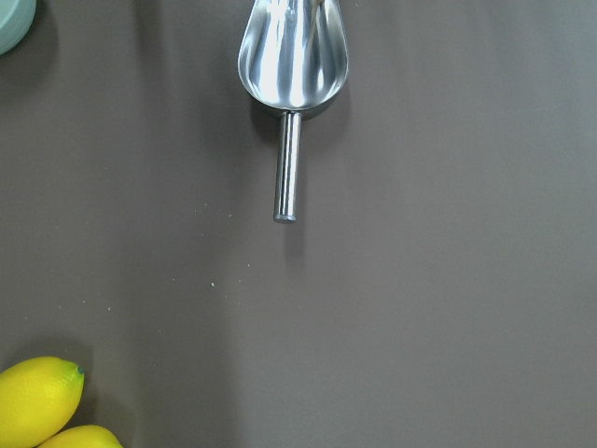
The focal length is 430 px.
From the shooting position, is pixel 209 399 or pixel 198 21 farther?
pixel 198 21

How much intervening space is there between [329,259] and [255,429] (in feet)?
0.55

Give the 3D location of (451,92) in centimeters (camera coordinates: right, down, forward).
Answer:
(14.5, -12.4, 41.3)

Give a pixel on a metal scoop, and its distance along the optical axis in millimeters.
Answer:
[294,65], 391 millimeters

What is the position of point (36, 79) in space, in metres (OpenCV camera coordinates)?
(-0.254, -0.138, 0.415)

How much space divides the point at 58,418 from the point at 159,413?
82mm

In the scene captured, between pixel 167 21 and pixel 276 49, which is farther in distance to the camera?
pixel 167 21

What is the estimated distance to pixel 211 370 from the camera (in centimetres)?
39.2

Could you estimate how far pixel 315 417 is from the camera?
38.8 cm

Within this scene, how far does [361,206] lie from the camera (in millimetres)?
404

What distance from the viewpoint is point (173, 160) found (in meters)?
0.41

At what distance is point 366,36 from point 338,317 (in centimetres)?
26.9

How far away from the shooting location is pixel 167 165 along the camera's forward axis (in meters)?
0.41

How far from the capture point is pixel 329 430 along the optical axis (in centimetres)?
38.7

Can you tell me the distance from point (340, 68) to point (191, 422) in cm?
34.2

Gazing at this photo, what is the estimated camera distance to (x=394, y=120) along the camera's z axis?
16.16 inches

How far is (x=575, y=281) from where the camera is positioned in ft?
1.30

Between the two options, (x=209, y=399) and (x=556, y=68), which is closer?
(x=209, y=399)
